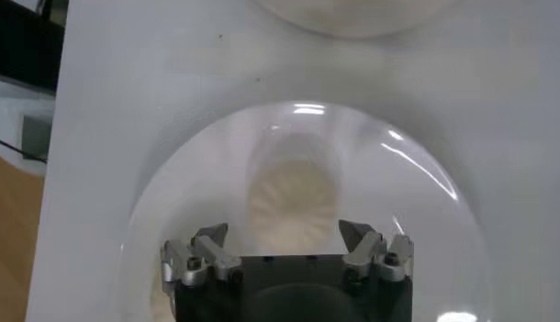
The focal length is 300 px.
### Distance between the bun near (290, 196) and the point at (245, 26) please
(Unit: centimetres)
18 cm

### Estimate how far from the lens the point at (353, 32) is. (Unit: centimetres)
31 cm

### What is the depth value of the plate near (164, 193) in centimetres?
27 cm

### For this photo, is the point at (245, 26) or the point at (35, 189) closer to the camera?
The point at (245, 26)

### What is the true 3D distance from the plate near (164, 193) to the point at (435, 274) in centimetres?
26 cm

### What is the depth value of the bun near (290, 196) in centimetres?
29 cm

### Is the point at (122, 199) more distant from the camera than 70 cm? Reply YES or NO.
NO

